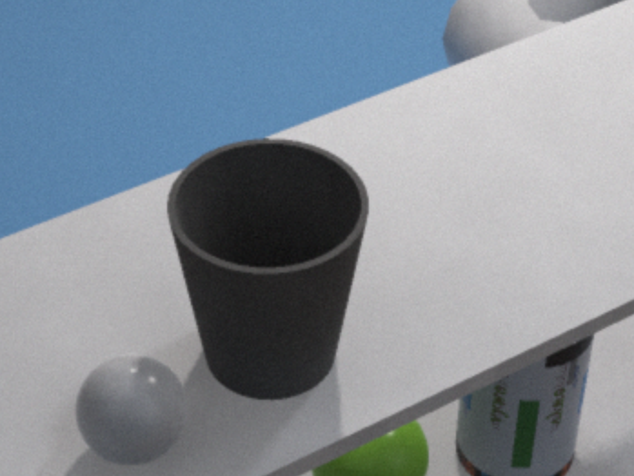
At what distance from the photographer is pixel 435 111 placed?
82.9cm

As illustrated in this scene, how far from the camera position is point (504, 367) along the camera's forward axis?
0.712 metres

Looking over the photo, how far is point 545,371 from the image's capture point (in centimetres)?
85.6

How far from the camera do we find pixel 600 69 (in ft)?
2.805

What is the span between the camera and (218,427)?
68.2 cm

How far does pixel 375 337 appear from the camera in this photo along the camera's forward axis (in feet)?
2.358

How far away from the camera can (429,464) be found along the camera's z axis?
94.3 centimetres

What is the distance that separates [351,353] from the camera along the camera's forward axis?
712mm

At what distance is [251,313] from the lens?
2.124 ft
